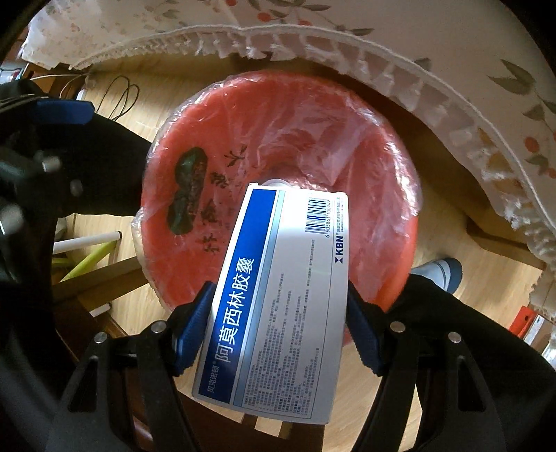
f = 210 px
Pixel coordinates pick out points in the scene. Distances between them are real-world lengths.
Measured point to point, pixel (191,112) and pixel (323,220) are 190 millimetres apart.
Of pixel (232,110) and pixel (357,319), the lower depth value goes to pixel (357,319).
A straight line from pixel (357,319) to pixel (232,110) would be 238 millimetres long.
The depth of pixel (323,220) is 121 millimetres.
